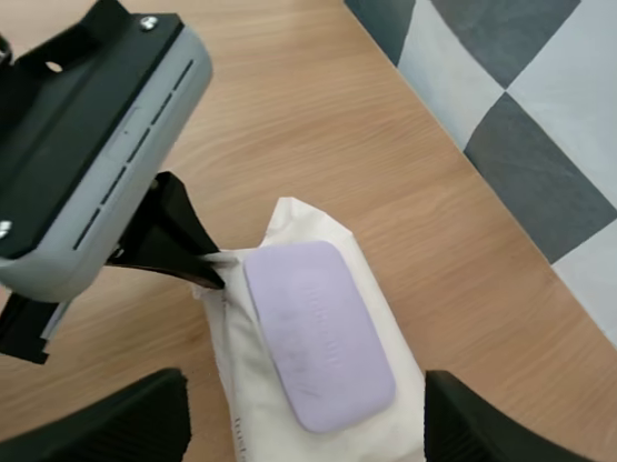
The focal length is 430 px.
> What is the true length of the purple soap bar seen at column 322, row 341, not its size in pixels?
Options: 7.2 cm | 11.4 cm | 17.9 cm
11.4 cm
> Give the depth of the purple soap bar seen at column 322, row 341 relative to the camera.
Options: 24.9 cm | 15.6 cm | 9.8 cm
24.9 cm
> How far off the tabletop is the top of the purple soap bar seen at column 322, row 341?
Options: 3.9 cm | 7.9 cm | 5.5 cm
7.9 cm
